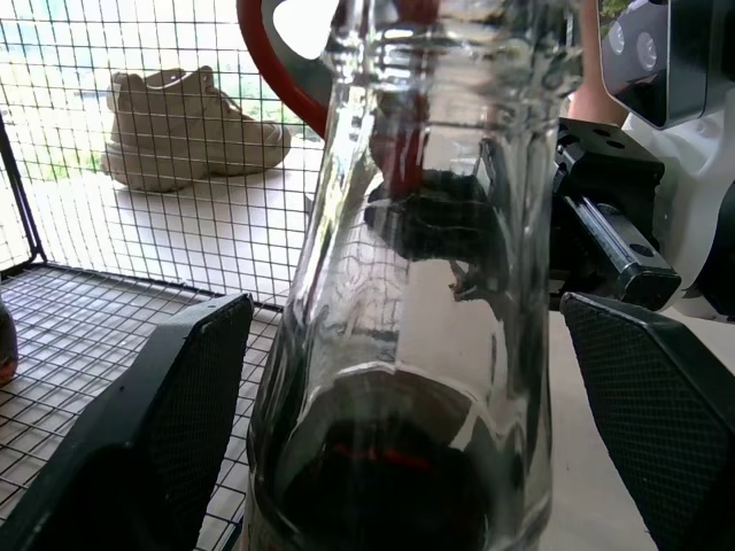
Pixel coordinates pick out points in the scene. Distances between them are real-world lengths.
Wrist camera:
Distance, point column 106, row 177 to point column 631, row 428?

Around 60.1 centimeters

At what distance from the camera does point column 672, row 334 appear?

Around 7.2 centimeters

Camera distance of point column 13, row 170?

Around 31.7 centimeters

Give me the depth of point column 106, row 177.

Around 53.6 centimeters

For this photo, is point column 697, row 504 or point column 133, row 193 closer to the camera?

Point column 697, row 504

How far does point column 631, row 428 lie from the point of view of this shot?

Around 7.5 centimeters

i need the depth for point column 623, row 324

Around 8.0 centimeters

